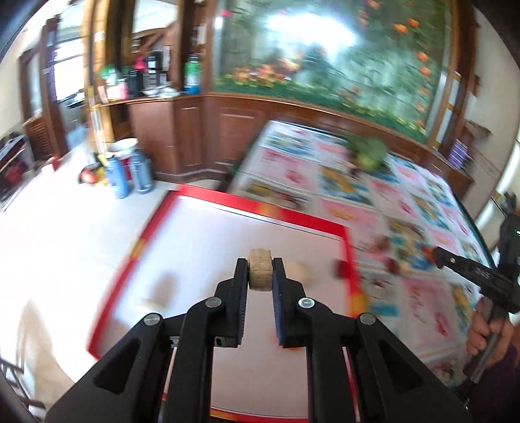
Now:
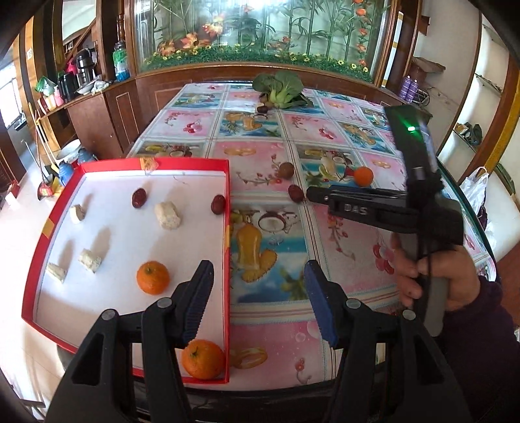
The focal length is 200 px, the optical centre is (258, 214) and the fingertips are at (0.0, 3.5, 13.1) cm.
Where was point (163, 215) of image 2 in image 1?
[300, 275]
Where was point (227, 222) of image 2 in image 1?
[352, 289]
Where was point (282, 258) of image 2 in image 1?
[384, 320]
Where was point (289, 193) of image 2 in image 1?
[388, 265]
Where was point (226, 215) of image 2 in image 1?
[351, 282]
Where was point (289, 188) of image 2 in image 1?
[387, 260]
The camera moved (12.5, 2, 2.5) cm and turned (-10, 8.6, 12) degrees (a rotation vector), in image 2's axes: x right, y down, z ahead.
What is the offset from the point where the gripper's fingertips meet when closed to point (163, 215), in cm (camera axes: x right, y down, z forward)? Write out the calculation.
Same point in image 1: (300, 275)
Lens distortion: too large to triangulate
Depth by eye ≈ 19.7 cm
Right of the camera ≈ -10.0 cm
Down from the camera ≈ 0.2 cm
From the fingertips = (right, down, depth) - fingertips = (-10.0, 0.2, 19.7) - (0.0, 3.5, 13.1) = (-10.0, -3.3, 6.6) cm
Would closing now pinch that exact spot? no
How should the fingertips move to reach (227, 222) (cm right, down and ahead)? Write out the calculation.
Same point in image 1: (352, 289)
Lens distortion: too large to triangulate
Depth by eye ≈ 20.7 cm
Right of the camera = (x - centre x) · depth / focal length = (227 - 258) · 20.7 / 200 = -3.2 cm
Down from the camera = (y - centre y) · depth / focal length = (222 - 214) · 20.7 / 200 = 0.8 cm
From the fingertips = (right, down, depth) - fingertips = (-3.2, 0.8, 20.7) - (0.0, 3.5, 13.1) = (-3.2, -2.7, 7.6) cm
Would closing now pinch that exact spot? no
